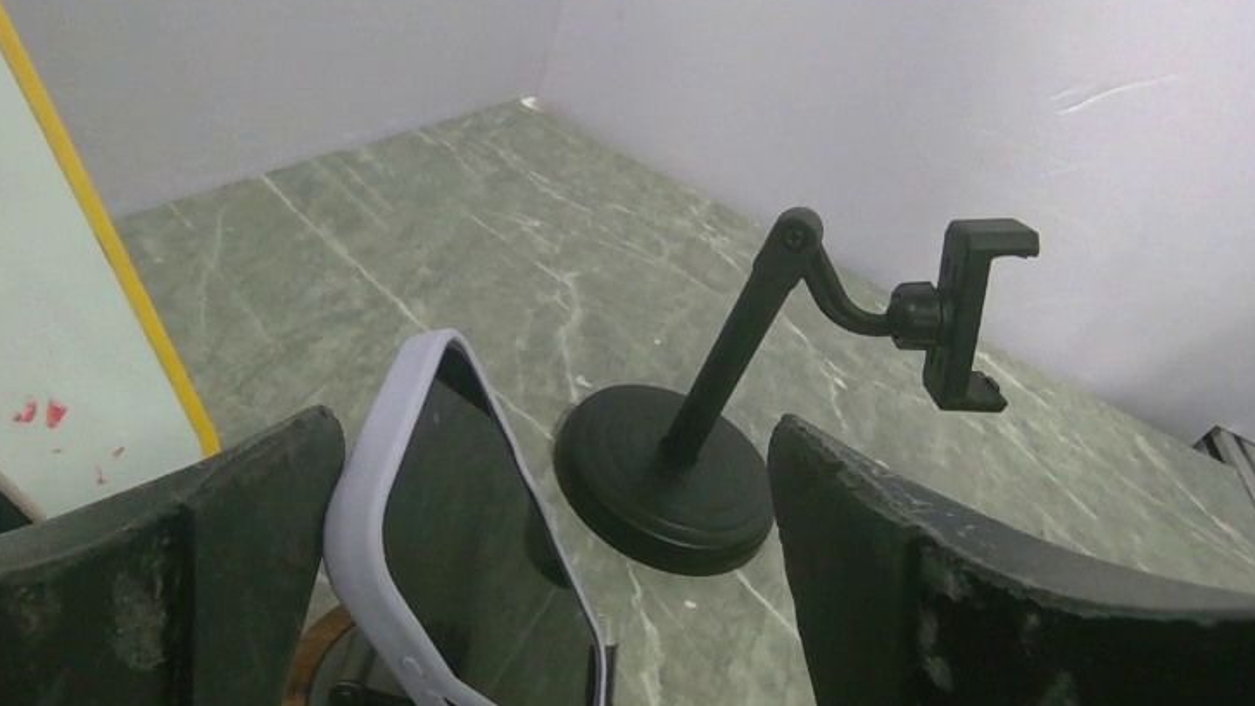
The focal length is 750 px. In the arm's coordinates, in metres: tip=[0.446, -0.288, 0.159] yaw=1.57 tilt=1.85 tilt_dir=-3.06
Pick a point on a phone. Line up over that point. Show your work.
Phone: pixel (466, 572)
Spot straight below the gripper: (496, 588)
Offset right in the image ≈ -0.008 m
Offset up in the image ≈ -0.004 m
Image right, in the arm's axes = (cos(yaw), sin(yaw)) = (cos(1.57), sin(1.57)) = (0.001, 1.000)
Image up, in the arm's axes = (-sin(yaw), cos(yaw)) = (-1.000, 0.001)
Move = offset right × image right + offset up × image up = -0.008 × (0.001, 1.000) + (-0.004) × (-1.000, 0.001) = (0.004, -0.008) m
New position = tip + move = (0.446, -0.288) + (0.004, -0.008) = (0.450, -0.296) m
Length of the move = √(0.004² + (-0.008)²) = 0.009 m
Lined up before moving (within 0.02 m)? 0.009 < 0.02, so yes
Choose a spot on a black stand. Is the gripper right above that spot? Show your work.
Black stand: pixel (665, 479)
Spot straight below the gripper: (496, 588)
Offset right in the image ≈ 0.084 m
Offset up in the image ≈ 0.141 m
Image right, in the arm's axes = (cos(yaw), sin(yaw)) = (cos(1.57), sin(1.57)) = (0.001, 1.000)
Image up, in the arm's axes = (-sin(yaw), cos(yaw)) = (-1.000, 0.001)
Move = offset right × image right + offset up × image up = 0.084 × (0.001, 1.000) + 0.141 × (-1.000, 0.001) = (-0.141, 0.084) m
New position = tip + move = (0.446, -0.288) + (-0.141, 0.084) = (0.305, -0.204) m
Length of the move = √((-0.141)² + 0.084²) = 0.164 m
Lined up (within 0.02 m)? 0.164 ≥ 0.02, so no
